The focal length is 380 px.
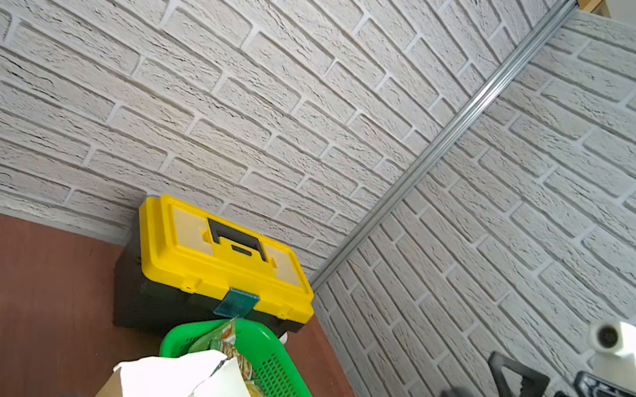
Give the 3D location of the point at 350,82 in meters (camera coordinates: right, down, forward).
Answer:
(0.064, -0.234, 0.827)

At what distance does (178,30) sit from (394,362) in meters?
0.818

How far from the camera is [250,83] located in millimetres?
721

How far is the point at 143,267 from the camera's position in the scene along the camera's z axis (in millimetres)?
565

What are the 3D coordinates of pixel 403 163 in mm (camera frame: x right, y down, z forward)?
(217, -88, 1047)

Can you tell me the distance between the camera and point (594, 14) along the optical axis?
0.922 metres

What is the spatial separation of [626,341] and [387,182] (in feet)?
2.155

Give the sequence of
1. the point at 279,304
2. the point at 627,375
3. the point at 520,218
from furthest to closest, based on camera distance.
the point at 520,218
the point at 279,304
the point at 627,375

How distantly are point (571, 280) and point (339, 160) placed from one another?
1.646 feet

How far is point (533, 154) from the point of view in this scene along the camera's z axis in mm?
902

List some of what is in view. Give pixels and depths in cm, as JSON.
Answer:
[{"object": "yellow toolbox", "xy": [219, 260], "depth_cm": 61.3}]

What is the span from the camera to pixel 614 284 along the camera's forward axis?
75.4 cm

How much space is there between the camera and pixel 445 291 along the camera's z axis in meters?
0.924

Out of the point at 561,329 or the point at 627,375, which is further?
the point at 561,329

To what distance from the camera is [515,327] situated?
82.2 cm

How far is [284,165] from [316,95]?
166 mm

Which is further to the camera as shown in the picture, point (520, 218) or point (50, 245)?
point (520, 218)

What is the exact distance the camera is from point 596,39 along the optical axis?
900mm
